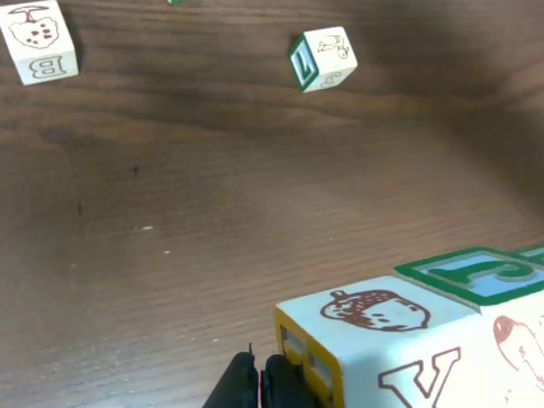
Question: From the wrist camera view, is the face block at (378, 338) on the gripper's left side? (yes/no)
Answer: no

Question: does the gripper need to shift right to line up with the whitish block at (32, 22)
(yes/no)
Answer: no

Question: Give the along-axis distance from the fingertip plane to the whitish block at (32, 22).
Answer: 16.7 cm

